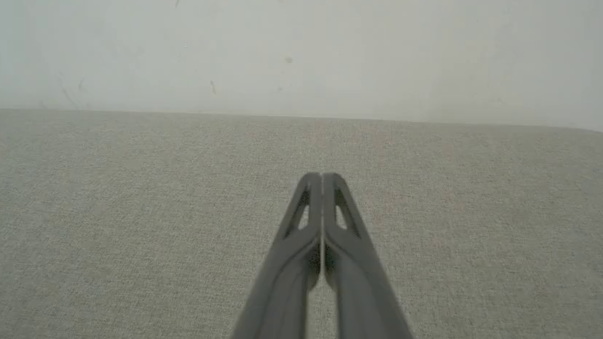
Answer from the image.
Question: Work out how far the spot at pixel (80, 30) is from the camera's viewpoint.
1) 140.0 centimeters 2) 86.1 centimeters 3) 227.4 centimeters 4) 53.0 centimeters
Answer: 4

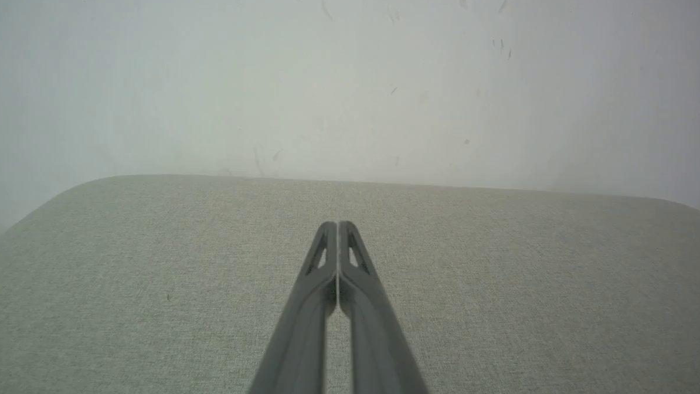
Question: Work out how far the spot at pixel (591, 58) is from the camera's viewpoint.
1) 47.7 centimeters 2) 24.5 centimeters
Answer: 1

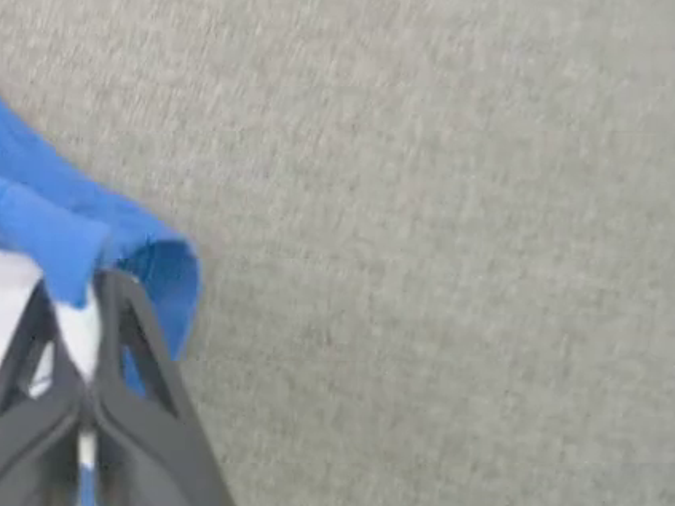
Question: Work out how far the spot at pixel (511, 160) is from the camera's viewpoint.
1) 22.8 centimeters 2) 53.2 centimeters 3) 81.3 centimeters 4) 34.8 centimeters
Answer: 1

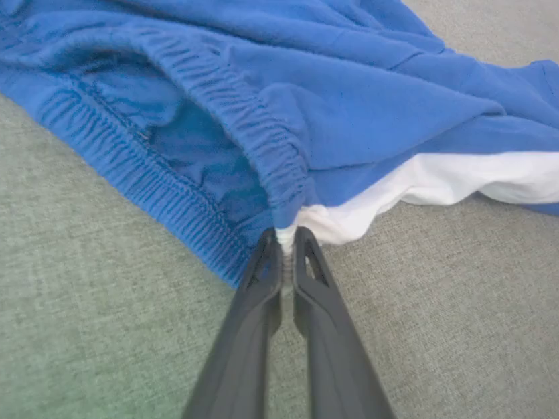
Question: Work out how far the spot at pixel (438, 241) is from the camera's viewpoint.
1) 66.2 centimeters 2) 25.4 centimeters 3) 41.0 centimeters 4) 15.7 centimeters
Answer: 4

